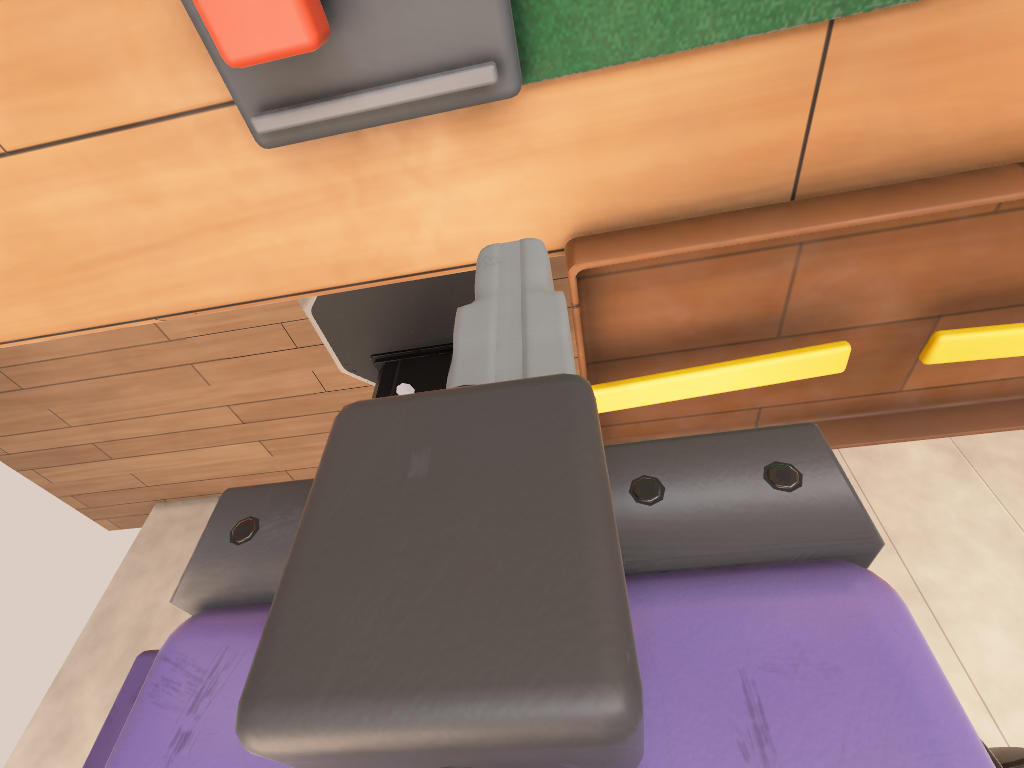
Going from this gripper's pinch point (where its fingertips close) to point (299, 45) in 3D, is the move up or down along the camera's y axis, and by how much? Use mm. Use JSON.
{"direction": "up", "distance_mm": 100}

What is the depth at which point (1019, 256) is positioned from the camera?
0.323 metres

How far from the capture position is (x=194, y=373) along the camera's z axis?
4.758 ft

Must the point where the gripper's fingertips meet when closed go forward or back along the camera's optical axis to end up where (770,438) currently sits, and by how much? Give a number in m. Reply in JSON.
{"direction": "back", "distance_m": 0.084}

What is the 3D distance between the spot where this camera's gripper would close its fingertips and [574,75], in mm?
162

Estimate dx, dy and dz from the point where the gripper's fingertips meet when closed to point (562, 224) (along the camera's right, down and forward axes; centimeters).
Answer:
(3.0, -6.8, 15.7)

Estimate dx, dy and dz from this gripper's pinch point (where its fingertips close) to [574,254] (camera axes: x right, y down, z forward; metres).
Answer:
(0.036, -0.046, 0.146)

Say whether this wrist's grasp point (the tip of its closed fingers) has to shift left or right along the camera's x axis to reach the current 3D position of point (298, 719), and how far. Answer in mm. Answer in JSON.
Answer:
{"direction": "left", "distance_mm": 18}

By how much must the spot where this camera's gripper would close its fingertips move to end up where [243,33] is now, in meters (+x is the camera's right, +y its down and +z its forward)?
(-0.105, -0.102, 0.036)

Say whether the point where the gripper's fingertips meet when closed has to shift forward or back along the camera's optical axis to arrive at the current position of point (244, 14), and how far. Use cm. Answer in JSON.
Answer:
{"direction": "forward", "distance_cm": 3.1}

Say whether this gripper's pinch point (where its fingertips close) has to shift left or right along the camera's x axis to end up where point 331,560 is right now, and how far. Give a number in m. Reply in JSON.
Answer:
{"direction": "left", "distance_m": 0.018}

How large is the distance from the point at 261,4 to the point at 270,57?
0.017 m

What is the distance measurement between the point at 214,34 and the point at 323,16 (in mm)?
42

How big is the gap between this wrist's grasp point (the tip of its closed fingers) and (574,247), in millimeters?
164

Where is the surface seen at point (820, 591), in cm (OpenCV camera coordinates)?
(3.4, 2.3, 5.5)

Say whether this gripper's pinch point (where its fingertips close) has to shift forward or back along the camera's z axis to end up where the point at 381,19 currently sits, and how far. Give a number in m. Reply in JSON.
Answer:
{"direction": "forward", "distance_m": 0.061}

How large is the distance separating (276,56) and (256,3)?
1.7cm

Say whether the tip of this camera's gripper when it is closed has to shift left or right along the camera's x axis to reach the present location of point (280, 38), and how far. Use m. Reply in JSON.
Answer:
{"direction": "left", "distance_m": 0.092}

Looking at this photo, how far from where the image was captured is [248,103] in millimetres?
239

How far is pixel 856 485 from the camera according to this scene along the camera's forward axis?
147.8 centimetres
